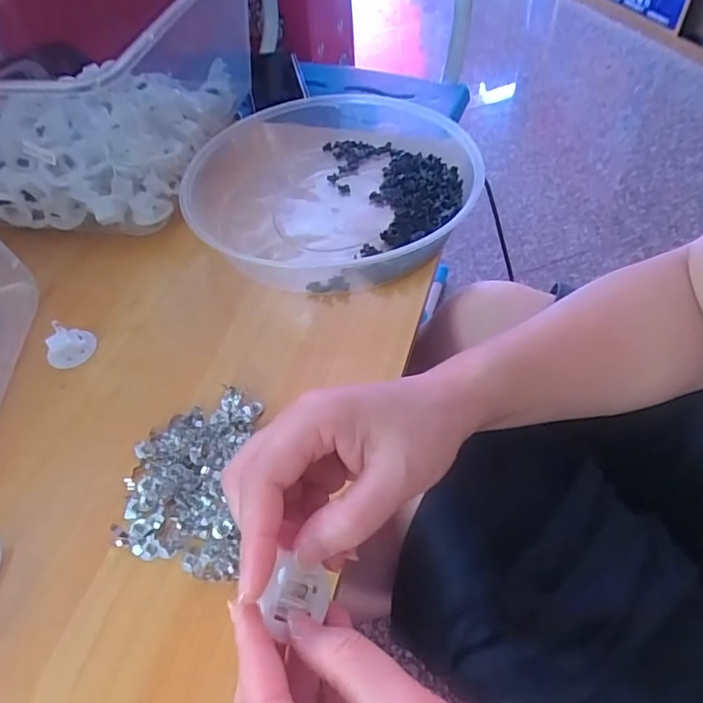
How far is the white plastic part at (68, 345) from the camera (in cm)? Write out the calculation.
Edge pixels: (45, 344), (97, 344)
Actual span: about 3.8 cm
Apparent span = 97 - 45 = 52 px
Focal length: about 540 px
Depth = focal length * actual span / apparent span = 540 * 3.8 / 52 = 39.5 cm
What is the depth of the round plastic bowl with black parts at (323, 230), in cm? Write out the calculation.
Edge pixels: (179, 188), (483, 188)
Actual span: about 25.2 cm
Apparent span = 483 - 179 = 304 px
Depth = focal length * actual span / apparent span = 540 * 25.2 / 304 = 44.8 cm
